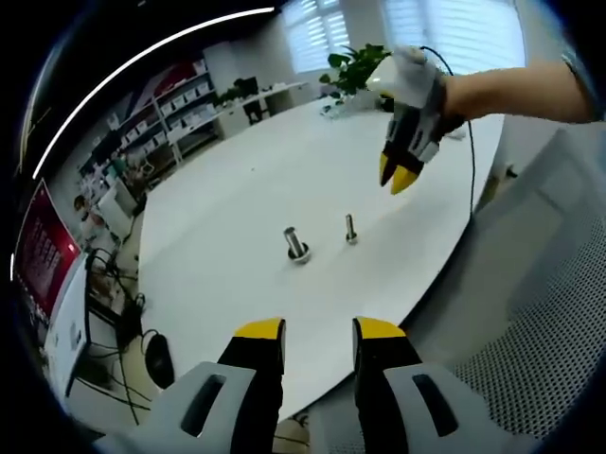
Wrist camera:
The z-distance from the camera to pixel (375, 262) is 0.30 metres.
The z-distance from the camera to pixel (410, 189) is 0.40 metres.
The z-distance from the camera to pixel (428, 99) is 0.16 metres.
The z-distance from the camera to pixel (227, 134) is 2.56 metres.
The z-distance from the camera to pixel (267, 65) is 3.41 metres.
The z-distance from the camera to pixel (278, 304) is 0.29 metres.
